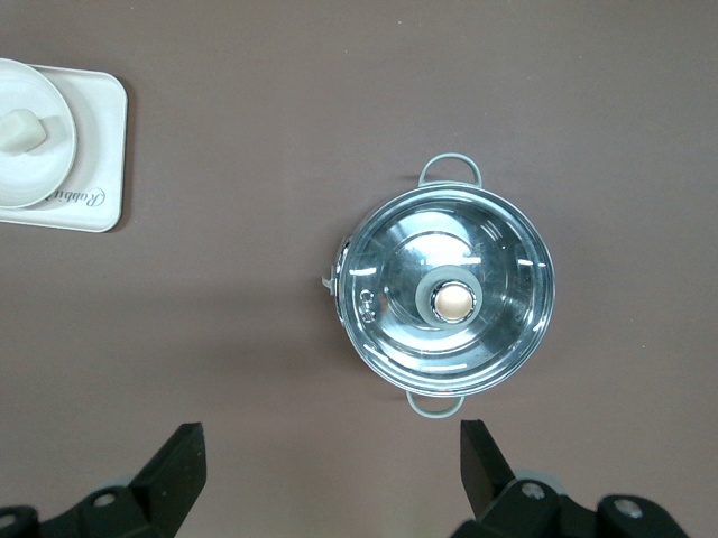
[request] Depth reading at the spot at x=220, y=386? No need to be exact.
[reply] 64 centimeters
[request] Where along the depth axis is the spot at x=40, y=203, counting from the camera? No need to be exact.
[reply] 62 centimeters
[request] What's the camera's distance to the spot at x=121, y=238? No need to be exact.
[reply] 63 centimeters
[request] At what distance from the camera does the spot at x=555, y=129 appear? No need to be exact.
[reply] 59 centimeters
